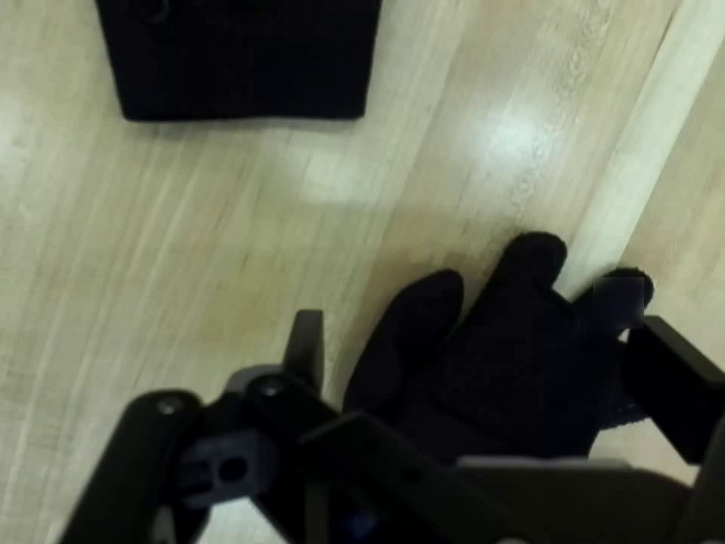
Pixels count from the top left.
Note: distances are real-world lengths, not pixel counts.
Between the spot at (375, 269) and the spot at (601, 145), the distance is ten centimetres.
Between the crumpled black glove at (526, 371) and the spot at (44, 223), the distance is seventeen centimetres.
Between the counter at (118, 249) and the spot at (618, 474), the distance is fifteen centimetres.
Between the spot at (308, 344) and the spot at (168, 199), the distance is eight centimetres.
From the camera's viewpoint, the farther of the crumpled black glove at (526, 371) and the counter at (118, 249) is the crumpled black glove.
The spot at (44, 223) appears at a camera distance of seventeen centimetres.
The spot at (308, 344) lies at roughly thirteen centimetres from the camera.
